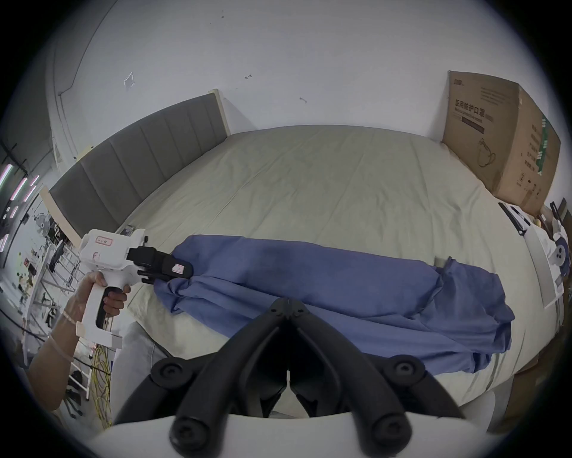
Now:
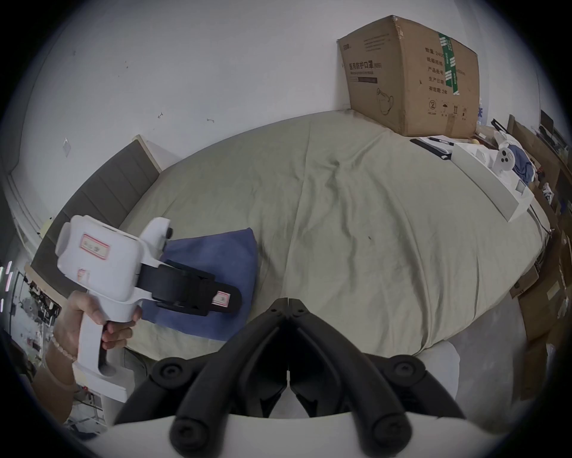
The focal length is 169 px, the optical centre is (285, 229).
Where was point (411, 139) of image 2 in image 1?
[499, 203]
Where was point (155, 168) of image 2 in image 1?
[225, 129]
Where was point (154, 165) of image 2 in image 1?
[224, 126]
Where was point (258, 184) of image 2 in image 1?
[383, 197]
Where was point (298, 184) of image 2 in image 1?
[427, 216]
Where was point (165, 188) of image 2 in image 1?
[240, 153]
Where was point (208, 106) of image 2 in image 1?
[305, 85]
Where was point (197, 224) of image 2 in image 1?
[309, 219]
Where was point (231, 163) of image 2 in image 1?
[336, 155]
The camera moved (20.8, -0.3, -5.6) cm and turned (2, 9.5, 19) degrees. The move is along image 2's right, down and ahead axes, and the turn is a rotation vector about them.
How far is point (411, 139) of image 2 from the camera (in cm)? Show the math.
Match in image 1: (499, 203)
Lens distortion: too large to triangulate
Estimated depth ≈ 45.1 cm
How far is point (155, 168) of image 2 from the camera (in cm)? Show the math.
Match in image 1: (225, 129)
Lens distortion: too large to triangulate
Estimated depth ≈ 101.5 cm
